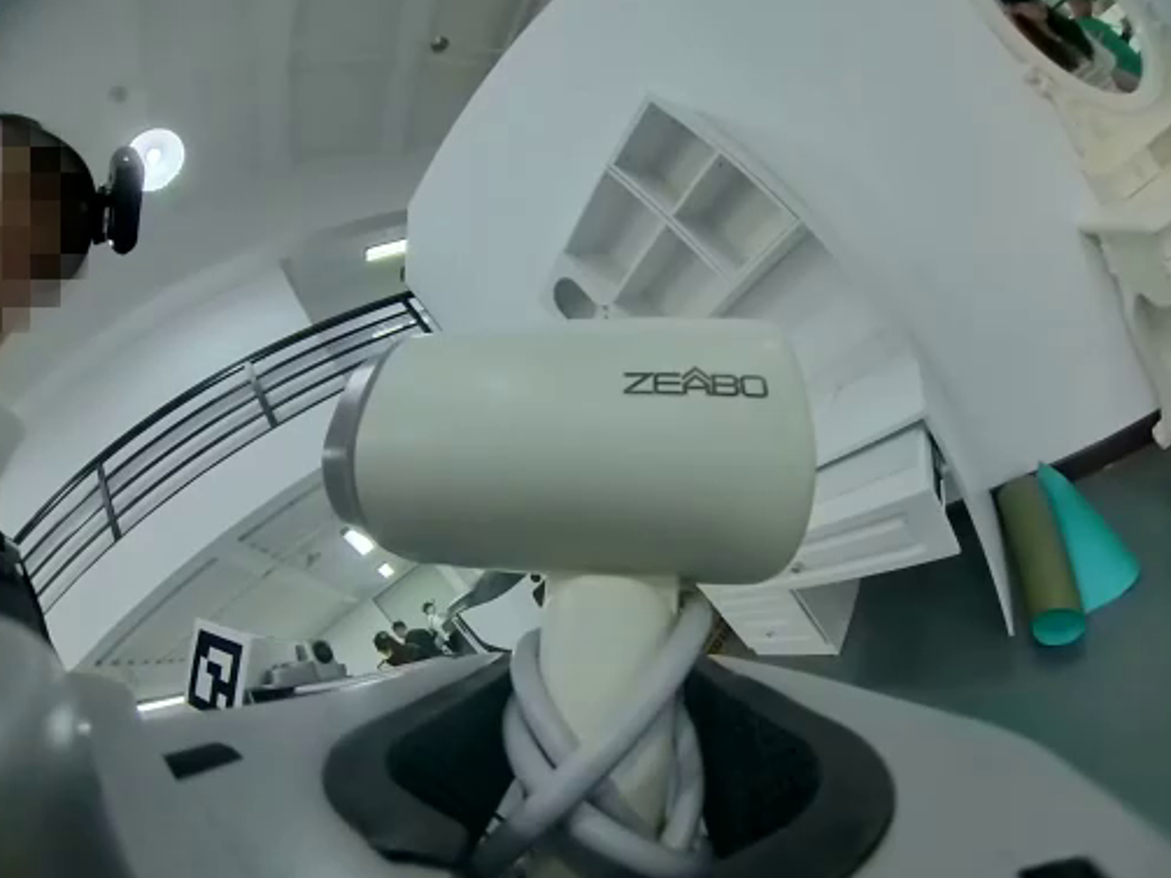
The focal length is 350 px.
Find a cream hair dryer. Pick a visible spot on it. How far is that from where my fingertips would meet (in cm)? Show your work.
Where the fingertips would meet: pixel (581, 643), depth ~ 10.7 cm
Cream hair dryer: pixel (578, 459), depth ~ 8.0 cm
Forward = object depth - fingertip depth = 8.0 - 10.7 = -2.7 cm
Right of the fingertips ~ 0.1 cm
Down from the fingertips ~ -5.7 cm
Distance = sqrt(forward**2 + right**2 + down**2) = sqrt((-2.7)**2 + 0.1**2 + (-5.7)**2) = 6.3 cm
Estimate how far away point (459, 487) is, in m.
0.084
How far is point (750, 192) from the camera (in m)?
0.979
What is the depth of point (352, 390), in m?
0.092
